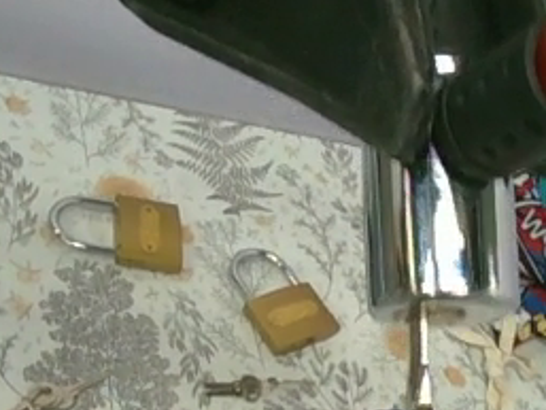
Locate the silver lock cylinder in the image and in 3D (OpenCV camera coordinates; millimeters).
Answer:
(440, 238), at (25, 5, 137)

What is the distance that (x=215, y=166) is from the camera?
864 millimetres

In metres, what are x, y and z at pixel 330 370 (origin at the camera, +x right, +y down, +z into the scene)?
(0.048, 0.136, 0.747)

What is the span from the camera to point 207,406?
0.683 metres

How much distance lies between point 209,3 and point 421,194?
6.7 cm

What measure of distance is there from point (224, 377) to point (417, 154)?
1.922ft

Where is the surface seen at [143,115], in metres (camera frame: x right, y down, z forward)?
(-0.111, -0.077, 0.872)

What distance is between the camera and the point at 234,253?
797mm

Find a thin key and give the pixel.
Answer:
(423,364)

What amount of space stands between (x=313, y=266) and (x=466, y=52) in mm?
676

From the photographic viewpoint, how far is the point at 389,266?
14.1 centimetres

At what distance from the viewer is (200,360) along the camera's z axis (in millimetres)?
710

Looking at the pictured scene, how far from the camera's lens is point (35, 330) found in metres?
0.679

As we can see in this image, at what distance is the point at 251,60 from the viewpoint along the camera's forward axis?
0.572 feet

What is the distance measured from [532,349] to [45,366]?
0.443 meters

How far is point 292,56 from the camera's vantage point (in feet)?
0.548
